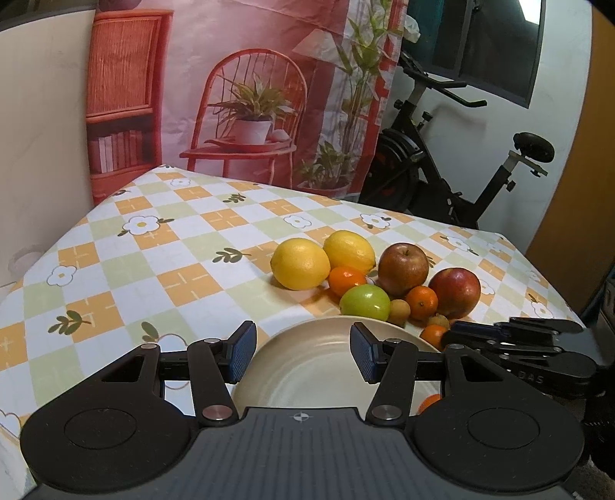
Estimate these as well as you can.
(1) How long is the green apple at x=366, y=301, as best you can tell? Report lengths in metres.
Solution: 0.048 metres
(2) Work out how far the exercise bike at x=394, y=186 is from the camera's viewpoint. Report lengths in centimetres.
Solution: 142.0 centimetres
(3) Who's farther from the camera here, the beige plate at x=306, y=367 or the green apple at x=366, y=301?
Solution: The green apple
